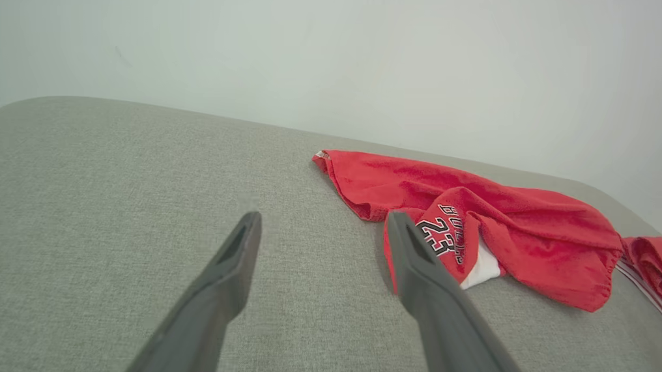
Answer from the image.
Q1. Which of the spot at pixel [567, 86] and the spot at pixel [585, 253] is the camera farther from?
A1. spot at pixel [567, 86]

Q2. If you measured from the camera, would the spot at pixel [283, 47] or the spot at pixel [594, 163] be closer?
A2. spot at pixel [283, 47]

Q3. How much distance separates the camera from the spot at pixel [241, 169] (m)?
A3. 0.331

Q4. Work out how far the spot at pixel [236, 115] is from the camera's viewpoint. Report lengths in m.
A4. 0.622

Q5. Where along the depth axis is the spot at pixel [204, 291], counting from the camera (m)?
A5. 0.073

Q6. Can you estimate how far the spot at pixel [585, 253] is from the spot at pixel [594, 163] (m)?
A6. 0.697

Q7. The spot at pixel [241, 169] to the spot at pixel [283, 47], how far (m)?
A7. 0.331

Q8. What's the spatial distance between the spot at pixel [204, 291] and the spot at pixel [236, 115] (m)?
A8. 0.595

